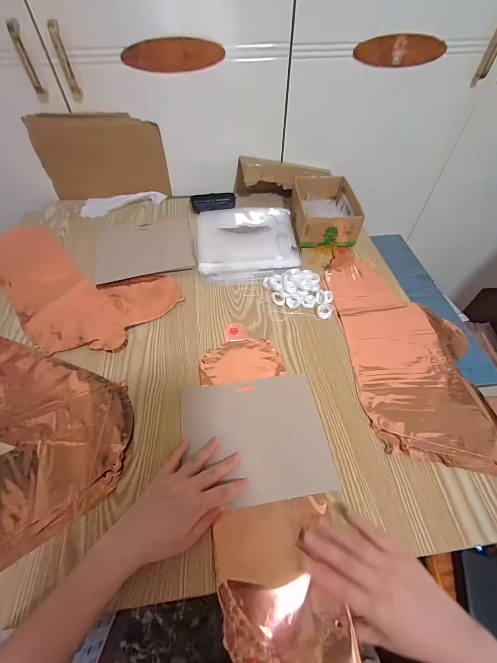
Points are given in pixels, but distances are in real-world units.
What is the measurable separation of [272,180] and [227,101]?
0.624ft

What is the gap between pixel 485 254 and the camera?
1233mm

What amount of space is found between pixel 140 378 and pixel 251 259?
0.318m

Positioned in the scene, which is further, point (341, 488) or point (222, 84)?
point (222, 84)

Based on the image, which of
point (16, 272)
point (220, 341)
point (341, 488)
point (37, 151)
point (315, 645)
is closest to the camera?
point (315, 645)

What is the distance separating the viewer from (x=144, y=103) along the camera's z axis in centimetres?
63.7

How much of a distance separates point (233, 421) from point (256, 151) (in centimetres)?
66.1

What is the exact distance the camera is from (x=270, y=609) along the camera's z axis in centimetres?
29.6

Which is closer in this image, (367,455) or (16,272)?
(367,455)

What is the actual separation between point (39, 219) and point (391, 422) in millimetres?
865

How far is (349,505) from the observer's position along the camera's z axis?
1.153 ft

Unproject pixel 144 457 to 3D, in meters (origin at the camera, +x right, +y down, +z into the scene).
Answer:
(-0.135, 0.164, 0.386)

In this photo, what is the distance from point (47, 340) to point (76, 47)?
55.4 cm

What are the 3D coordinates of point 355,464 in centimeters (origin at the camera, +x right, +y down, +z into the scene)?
(13.8, 17.1, 38.1)

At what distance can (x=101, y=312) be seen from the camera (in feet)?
1.739

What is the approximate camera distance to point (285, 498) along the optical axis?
1.160 ft

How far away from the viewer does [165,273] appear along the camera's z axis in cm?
60.4

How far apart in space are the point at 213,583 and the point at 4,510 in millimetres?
255

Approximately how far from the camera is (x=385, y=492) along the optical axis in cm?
36.0

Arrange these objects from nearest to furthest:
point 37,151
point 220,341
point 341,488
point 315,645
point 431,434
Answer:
point 315,645 → point 341,488 → point 431,434 → point 220,341 → point 37,151

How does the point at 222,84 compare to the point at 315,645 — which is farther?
the point at 222,84

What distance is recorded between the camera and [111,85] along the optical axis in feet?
1.989

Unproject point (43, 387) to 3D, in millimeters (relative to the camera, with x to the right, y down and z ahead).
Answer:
(-308, 84, 445)
